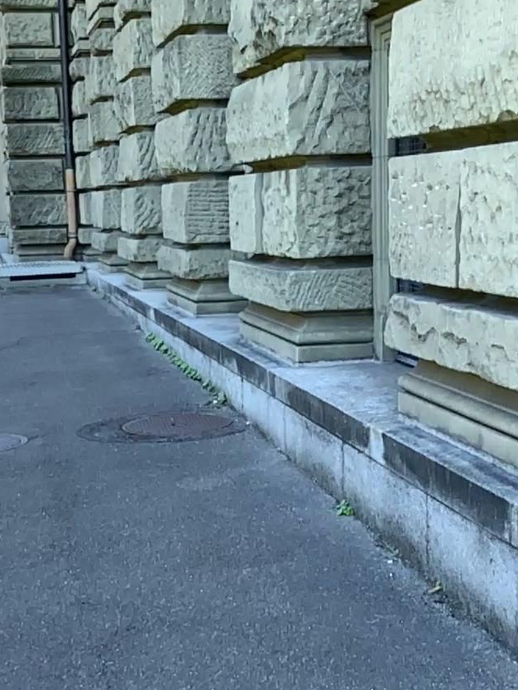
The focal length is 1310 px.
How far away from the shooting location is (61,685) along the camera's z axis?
145 inches

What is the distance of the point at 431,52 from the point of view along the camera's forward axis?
436 centimetres

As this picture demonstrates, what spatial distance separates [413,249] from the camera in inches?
182

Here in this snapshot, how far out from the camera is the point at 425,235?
450cm

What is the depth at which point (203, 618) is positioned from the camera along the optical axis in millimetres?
4169

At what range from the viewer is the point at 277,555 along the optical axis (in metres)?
4.73

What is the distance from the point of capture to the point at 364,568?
15.0 feet
